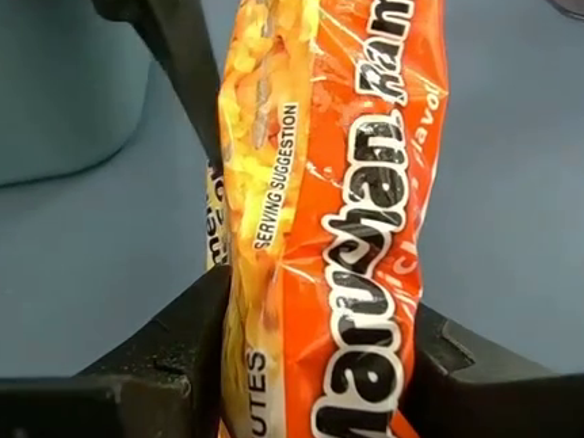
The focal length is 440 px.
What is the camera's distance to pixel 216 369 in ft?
0.258

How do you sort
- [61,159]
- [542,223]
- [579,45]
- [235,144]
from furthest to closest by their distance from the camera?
[579,45] → [61,159] → [542,223] → [235,144]

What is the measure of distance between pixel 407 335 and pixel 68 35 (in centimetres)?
19.7

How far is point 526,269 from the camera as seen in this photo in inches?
7.22

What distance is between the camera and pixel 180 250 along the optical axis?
0.205 m

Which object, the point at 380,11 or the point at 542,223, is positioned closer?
the point at 380,11

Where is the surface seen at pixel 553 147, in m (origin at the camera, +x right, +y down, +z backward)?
(0.127, -0.035, -0.226)

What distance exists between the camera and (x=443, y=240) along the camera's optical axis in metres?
0.196

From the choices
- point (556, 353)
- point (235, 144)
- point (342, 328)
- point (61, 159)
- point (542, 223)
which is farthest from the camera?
point (61, 159)

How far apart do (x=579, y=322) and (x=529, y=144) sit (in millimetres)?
97

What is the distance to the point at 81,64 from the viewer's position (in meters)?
0.204

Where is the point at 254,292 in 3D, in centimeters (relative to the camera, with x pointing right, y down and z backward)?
(-0.6, 1.2, -7.0)

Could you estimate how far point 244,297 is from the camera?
72 millimetres

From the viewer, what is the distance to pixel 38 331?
18.2cm

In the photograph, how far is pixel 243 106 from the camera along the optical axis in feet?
0.289

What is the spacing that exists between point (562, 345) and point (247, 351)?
14.0cm

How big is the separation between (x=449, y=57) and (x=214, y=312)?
10.41 inches

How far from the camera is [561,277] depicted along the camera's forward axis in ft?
0.591

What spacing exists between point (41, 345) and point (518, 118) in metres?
0.257

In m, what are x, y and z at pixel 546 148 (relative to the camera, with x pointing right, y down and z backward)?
(0.124, -0.035, -0.226)

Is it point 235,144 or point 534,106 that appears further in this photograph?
point 534,106

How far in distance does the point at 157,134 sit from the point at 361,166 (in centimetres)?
21.9

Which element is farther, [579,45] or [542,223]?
[579,45]
